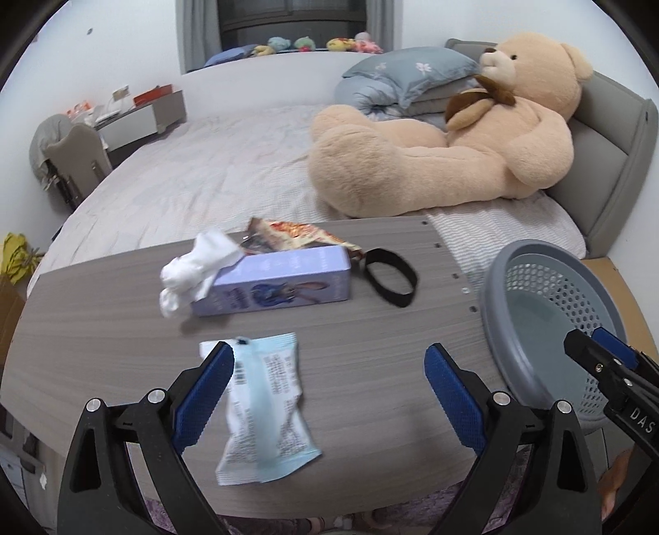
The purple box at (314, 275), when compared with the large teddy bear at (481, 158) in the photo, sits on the left.
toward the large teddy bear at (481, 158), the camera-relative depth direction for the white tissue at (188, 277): farther
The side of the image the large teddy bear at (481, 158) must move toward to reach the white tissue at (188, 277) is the left.
